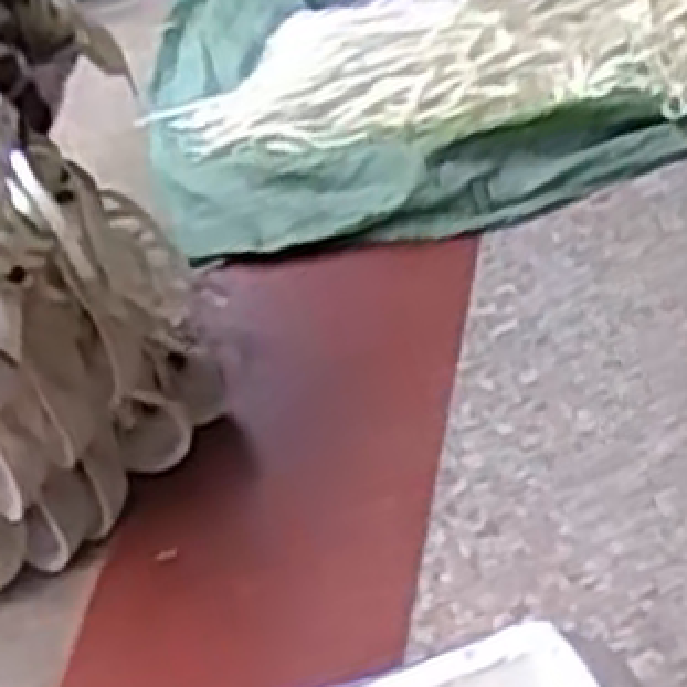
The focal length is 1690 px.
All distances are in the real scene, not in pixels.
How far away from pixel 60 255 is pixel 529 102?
0.52 meters

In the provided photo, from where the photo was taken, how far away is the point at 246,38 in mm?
1785

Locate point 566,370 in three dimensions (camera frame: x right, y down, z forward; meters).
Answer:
(0.167, 0.020, 1.250)

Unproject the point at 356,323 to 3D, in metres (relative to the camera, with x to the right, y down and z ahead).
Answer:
(0.012, -0.016, 1.397)

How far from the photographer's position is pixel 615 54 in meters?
1.45

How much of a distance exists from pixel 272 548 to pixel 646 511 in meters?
0.26

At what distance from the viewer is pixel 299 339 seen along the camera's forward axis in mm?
1397

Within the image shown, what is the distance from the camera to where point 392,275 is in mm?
1397

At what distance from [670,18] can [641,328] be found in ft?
1.06

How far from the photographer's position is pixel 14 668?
1.14 meters

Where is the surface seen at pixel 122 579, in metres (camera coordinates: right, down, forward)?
(-0.149, 0.161, 1.163)

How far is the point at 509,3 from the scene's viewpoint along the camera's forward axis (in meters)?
1.52

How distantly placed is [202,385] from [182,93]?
55.0 centimetres

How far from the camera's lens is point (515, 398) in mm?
1228

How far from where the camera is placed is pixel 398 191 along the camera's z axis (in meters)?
1.38

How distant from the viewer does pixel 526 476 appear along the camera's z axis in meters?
1.17
